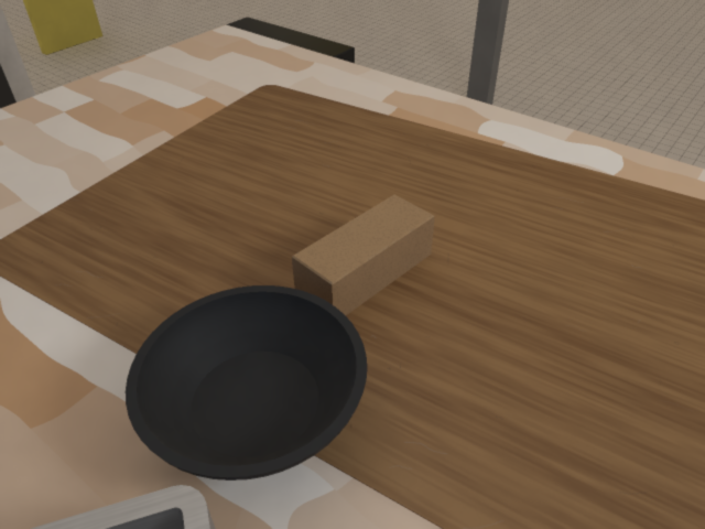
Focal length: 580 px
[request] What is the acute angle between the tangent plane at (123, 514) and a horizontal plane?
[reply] About 0 deg.
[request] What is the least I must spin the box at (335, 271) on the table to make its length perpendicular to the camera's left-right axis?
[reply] About 46 deg.
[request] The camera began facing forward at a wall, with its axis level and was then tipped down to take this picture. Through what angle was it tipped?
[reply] About 41 deg.
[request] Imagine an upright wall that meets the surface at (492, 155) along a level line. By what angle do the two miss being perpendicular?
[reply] About 0 deg.
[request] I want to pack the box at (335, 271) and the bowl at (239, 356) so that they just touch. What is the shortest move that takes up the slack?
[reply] About 0.012 meters.
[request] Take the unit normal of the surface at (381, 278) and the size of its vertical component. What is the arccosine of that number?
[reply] About 90 deg.
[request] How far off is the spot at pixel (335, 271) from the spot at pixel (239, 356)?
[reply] About 0.058 meters.
